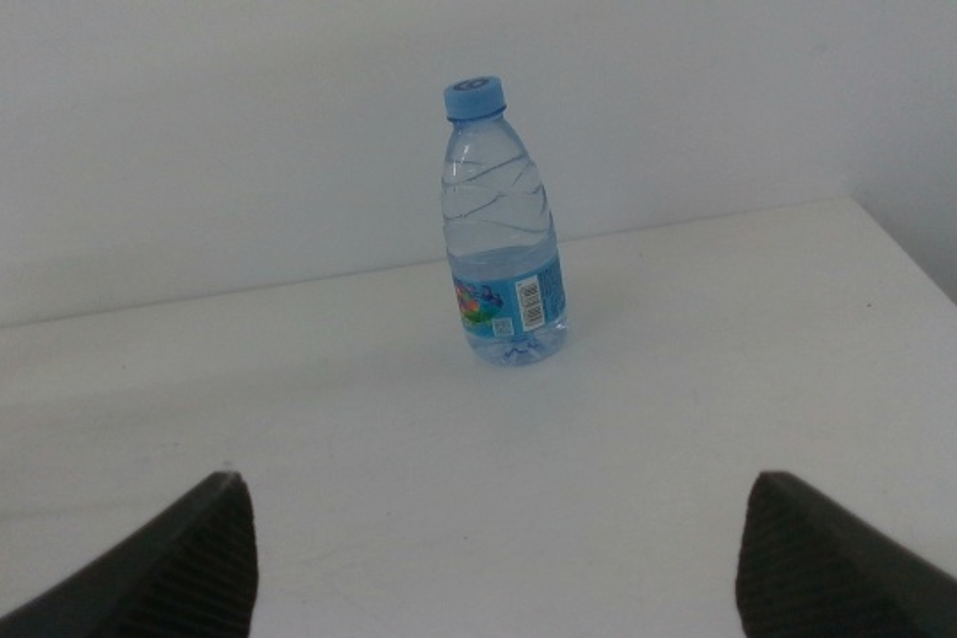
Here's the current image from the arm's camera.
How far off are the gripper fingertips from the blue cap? 345 mm
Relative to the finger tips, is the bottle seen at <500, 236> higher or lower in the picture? higher
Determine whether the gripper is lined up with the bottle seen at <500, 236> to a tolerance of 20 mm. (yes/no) no
